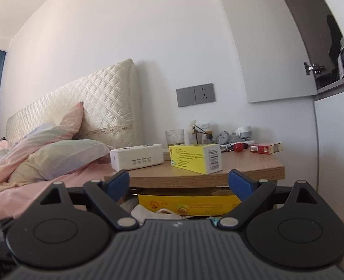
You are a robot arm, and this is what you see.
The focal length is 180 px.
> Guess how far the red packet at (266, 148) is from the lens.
I'd estimate 0.397 meters.
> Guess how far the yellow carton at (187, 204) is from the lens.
I'd estimate 0.373 meters.
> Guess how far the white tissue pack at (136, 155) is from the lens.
I'd estimate 0.460 meters.
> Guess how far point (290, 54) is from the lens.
I'd estimate 0.582 meters.
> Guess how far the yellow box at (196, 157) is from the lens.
I'd estimate 0.334 meters.
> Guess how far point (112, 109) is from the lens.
I'd estimate 0.760 meters.
